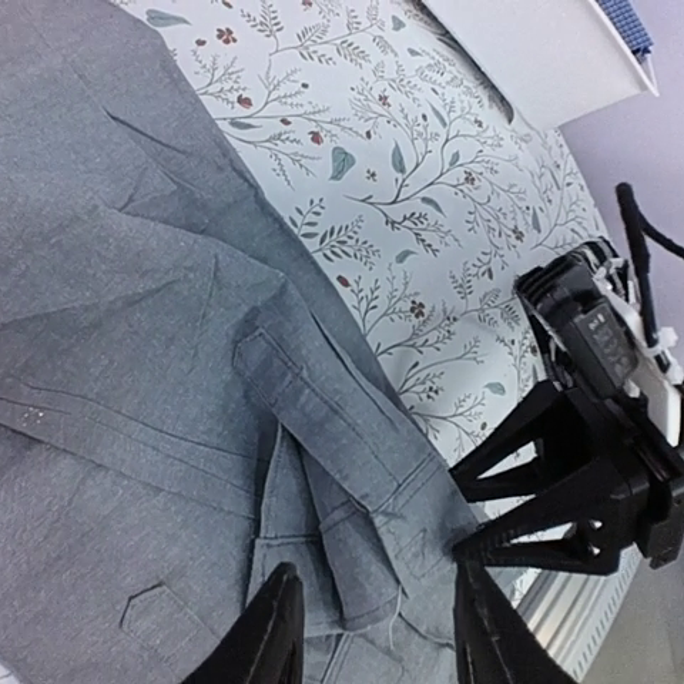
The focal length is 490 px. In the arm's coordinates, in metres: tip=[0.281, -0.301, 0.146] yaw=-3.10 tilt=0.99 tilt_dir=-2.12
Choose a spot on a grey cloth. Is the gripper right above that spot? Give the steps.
Grey cloth: at (164, 413)
Going straight down, the gripper lands at: (182, 528)
Error right in the image ≈ -0.013 m
Error up in the image ≈ 0.051 m
Image right, in the arm's axes = (cos(yaw), sin(yaw)) = (cos(-3.10), sin(-3.10)) = (-0.999, -0.042)
Image up, in the arm's axes = (-sin(yaw), cos(yaw)) = (0.042, -0.999)
Move = error right × image right + error up × image up = -0.013 × (-0.999, -0.042) + 0.051 × (0.042, -0.999) = (0.015, -0.050) m
Target = tip + move = (0.281, -0.301) + (0.015, -0.050) = (0.296, -0.351) m
Length of the move = √(0.015² + (-0.050)²) = 0.052 m
Lined up (within 0.02 m)? 0.052 ≥ 0.02, so no
